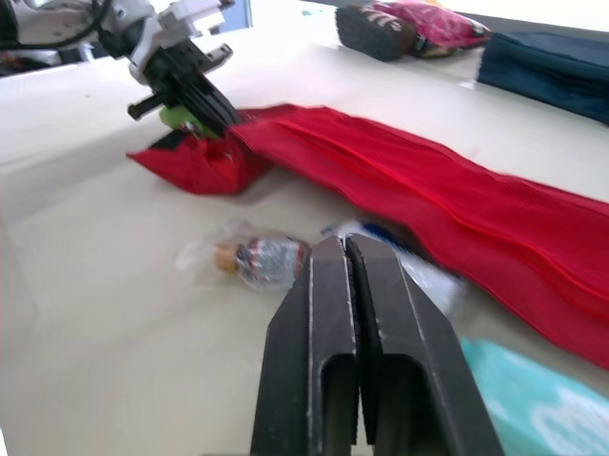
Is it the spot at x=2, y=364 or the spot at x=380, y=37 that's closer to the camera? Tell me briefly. The spot at x=2, y=364 is nearer.
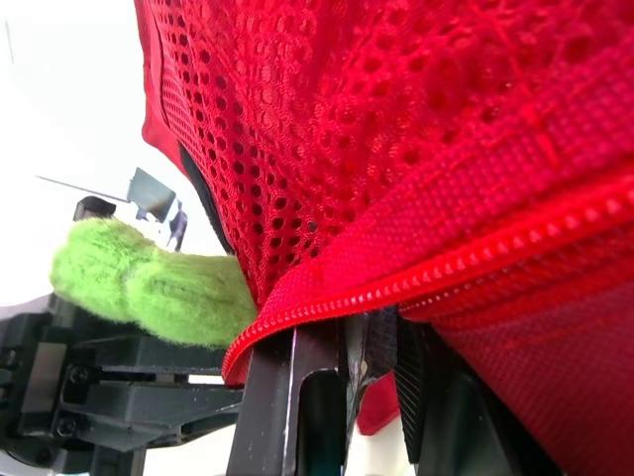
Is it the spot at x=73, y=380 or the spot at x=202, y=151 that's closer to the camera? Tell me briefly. The spot at x=202, y=151 is nearer.
